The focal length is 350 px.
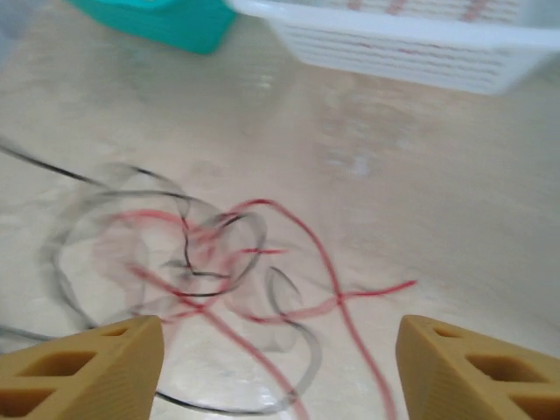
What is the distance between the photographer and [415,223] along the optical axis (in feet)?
0.908

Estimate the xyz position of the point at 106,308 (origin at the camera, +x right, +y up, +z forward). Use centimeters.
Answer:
(-16.2, -9.5, 32.4)

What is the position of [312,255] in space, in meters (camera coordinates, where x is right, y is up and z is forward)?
(0.029, -0.040, 0.290)

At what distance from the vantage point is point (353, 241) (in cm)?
28.5

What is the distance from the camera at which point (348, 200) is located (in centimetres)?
29.7

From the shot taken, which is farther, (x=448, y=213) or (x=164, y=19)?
(x=164, y=19)

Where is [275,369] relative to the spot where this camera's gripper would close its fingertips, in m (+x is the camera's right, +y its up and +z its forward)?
(-0.003, -0.093, 0.175)

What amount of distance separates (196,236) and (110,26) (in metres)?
0.316

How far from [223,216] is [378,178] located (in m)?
0.144

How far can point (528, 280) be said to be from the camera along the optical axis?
0.802 ft

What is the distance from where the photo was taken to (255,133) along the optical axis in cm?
34.2

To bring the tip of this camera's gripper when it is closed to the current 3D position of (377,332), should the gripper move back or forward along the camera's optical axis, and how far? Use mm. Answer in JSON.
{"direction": "forward", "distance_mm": 165}

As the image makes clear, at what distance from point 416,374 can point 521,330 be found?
210mm

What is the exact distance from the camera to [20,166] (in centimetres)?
41.4

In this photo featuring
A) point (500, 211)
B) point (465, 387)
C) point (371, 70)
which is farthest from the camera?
point (371, 70)

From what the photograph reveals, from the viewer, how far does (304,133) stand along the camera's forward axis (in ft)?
1.078

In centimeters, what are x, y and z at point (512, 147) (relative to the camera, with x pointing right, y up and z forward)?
(18.9, 4.9, 27.6)

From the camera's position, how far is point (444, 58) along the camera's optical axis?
9.72 inches

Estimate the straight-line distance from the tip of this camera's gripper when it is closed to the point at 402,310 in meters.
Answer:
0.195

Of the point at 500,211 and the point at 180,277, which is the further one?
the point at 180,277

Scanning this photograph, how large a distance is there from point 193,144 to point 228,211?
8.7 cm

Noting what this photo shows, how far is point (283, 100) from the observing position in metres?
0.346

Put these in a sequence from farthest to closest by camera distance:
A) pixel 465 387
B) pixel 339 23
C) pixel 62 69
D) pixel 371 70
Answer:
pixel 62 69 → pixel 371 70 → pixel 339 23 → pixel 465 387

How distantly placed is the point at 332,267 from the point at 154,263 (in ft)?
0.548

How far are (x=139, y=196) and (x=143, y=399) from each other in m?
0.298

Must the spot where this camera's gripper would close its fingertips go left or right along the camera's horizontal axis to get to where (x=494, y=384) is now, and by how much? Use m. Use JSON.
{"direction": "right", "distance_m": 0.037}

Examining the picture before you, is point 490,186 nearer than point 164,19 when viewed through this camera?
Yes
